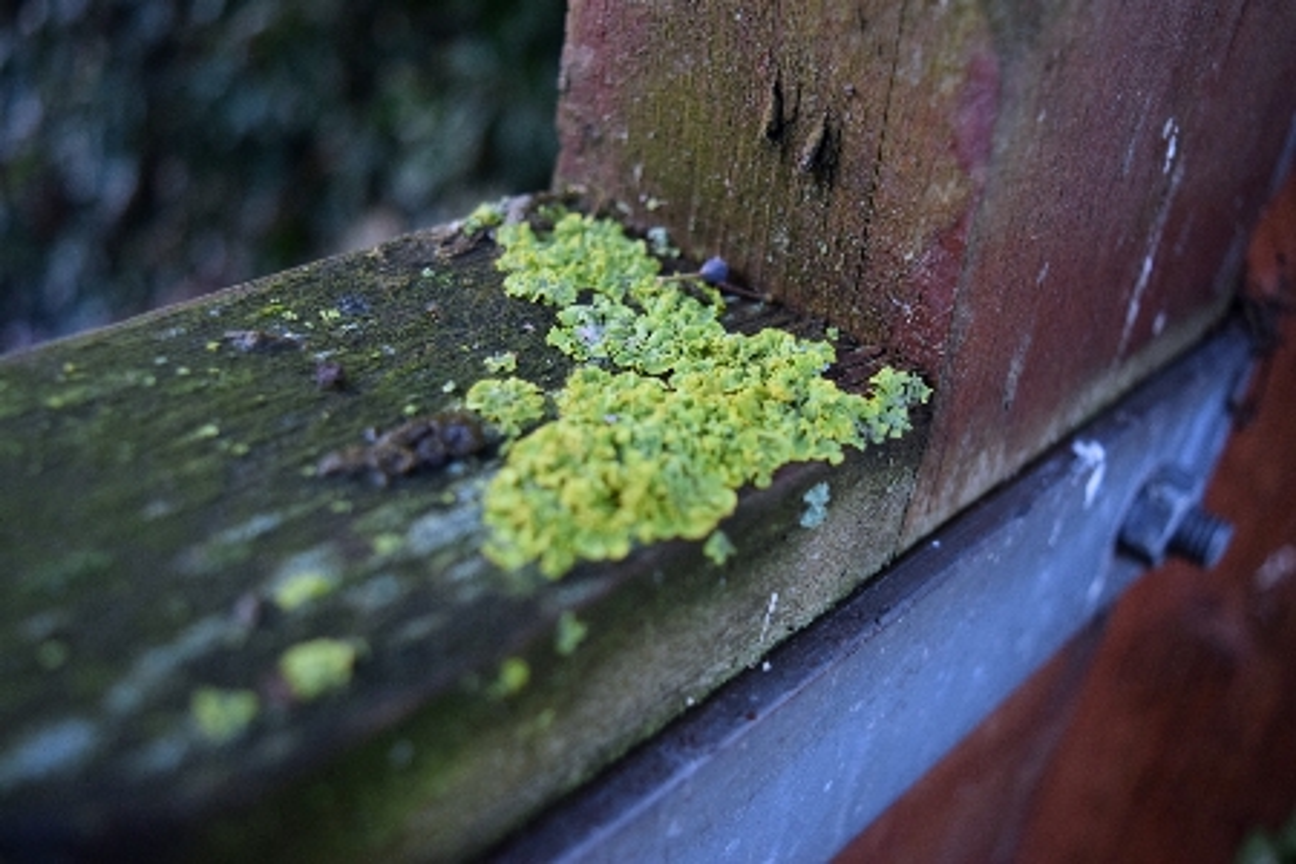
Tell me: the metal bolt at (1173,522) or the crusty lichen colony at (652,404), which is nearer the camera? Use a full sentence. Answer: Between the crusty lichen colony at (652,404) and the metal bolt at (1173,522), the nearer to the camera turns out to be the crusty lichen colony.
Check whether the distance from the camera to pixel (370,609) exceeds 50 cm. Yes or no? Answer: no
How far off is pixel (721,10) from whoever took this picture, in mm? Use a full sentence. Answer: Pixel (721,10) sits 290 mm from the camera.
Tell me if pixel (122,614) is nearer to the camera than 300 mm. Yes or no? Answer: yes
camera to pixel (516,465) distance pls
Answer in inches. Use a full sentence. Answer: The distance from the camera to pixel (516,465) is 9.8 in.
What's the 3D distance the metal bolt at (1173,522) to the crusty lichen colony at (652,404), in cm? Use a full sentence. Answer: A straight line from the metal bolt at (1173,522) to the crusty lichen colony at (652,404) would be 17.2 cm long.
